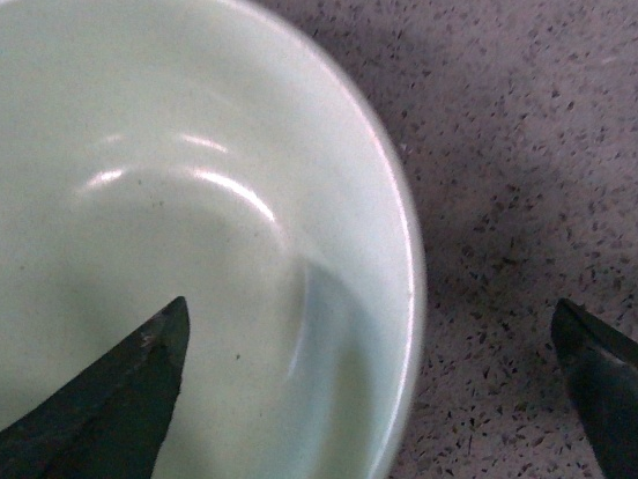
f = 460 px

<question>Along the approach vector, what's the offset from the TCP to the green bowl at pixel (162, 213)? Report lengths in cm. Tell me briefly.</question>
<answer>4.0 centimetres along the approach axis.</answer>
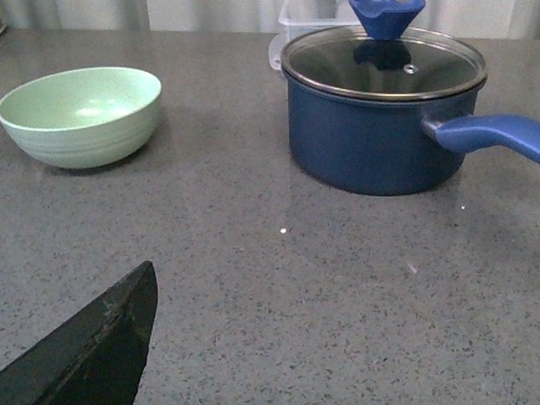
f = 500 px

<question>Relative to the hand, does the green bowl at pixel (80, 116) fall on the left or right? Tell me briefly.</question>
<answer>Confirmed: left.</answer>
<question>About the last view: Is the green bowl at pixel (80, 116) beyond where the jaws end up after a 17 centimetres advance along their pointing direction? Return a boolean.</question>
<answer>true</answer>
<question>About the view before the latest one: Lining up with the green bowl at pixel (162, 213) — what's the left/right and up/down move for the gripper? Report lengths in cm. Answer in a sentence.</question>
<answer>It needs 5.5 centimetres left and 0.1 centimetres up.</answer>
